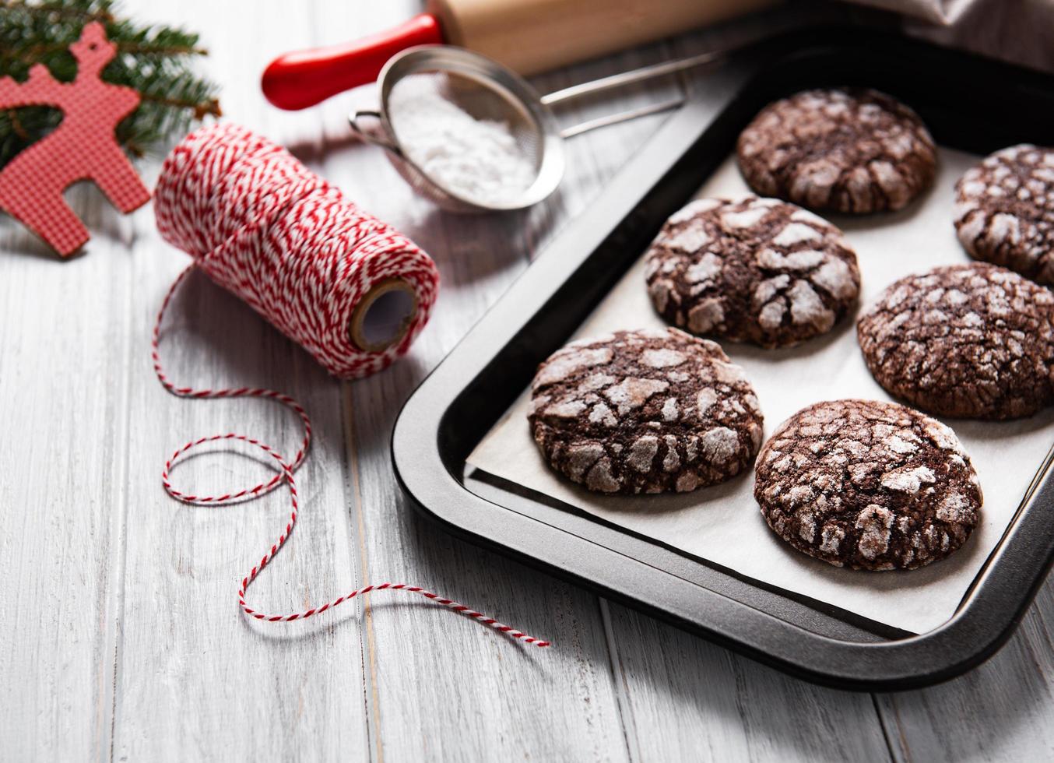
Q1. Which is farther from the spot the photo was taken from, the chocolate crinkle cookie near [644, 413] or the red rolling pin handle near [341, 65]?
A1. the red rolling pin handle

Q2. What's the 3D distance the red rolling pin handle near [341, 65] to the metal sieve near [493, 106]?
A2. 6.7 centimetres

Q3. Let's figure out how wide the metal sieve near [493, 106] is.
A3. 6.3 centimetres

